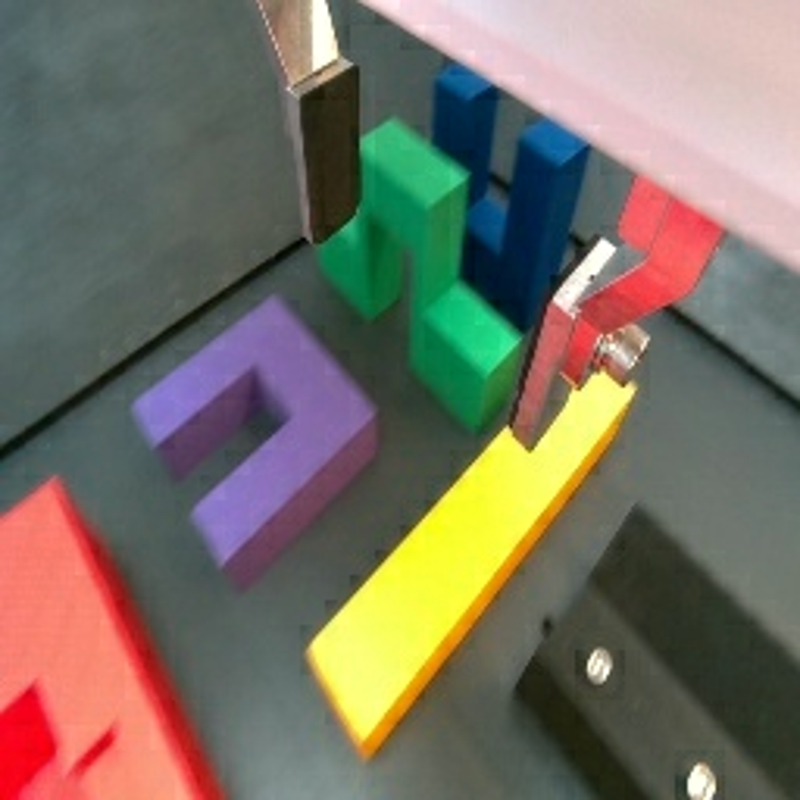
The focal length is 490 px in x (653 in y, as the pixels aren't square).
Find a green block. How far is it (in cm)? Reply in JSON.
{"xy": [467, 354], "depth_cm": 27.2}
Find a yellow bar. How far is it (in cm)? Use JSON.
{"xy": [376, 657], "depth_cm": 20.4}
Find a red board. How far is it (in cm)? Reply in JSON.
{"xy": [76, 657], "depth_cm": 18.8}
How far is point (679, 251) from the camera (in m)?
0.09
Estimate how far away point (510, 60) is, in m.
0.07
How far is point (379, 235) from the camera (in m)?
0.31
